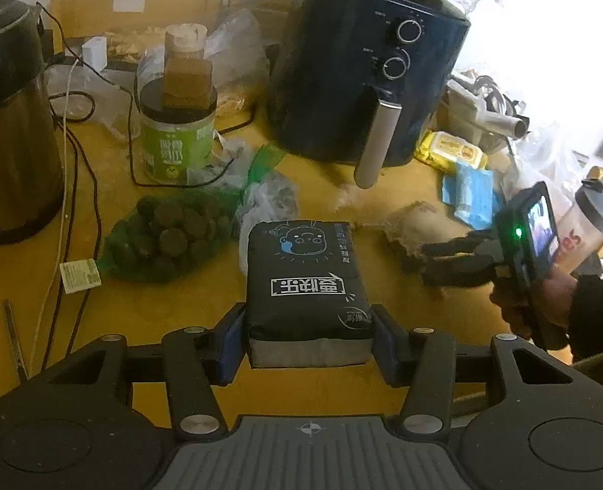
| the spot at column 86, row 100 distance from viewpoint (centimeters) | 49 |
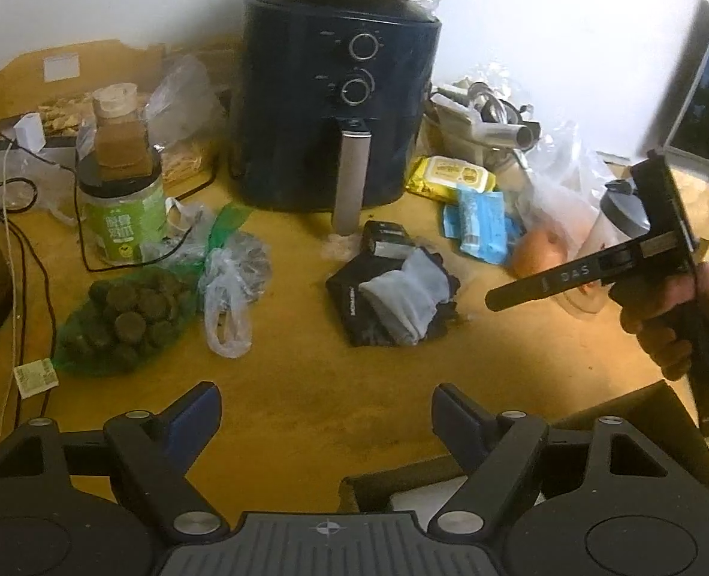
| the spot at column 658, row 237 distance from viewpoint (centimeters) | 25 |
